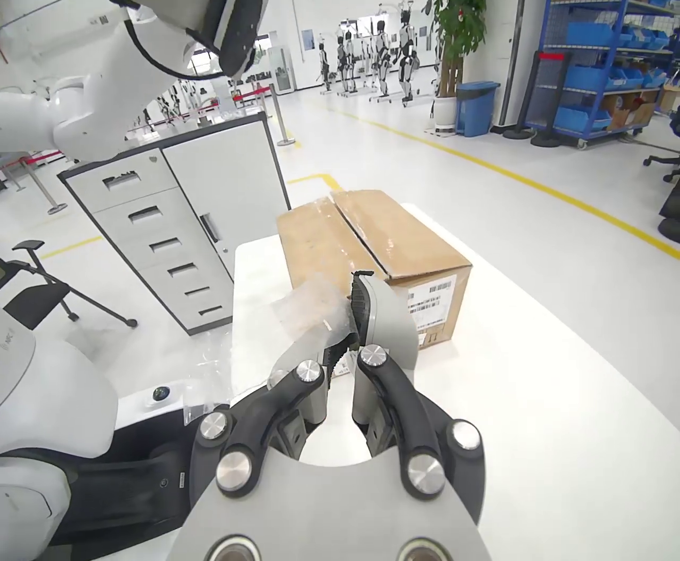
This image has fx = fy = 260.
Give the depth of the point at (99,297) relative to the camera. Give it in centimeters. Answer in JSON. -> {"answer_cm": 164}
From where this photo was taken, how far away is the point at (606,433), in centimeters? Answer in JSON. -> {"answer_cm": 31}
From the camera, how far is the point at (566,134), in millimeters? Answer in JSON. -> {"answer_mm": 2444}
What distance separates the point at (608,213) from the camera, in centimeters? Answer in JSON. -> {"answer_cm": 160}
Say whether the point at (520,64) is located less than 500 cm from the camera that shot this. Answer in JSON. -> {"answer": true}
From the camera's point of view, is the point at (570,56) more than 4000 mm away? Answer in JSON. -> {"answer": false}
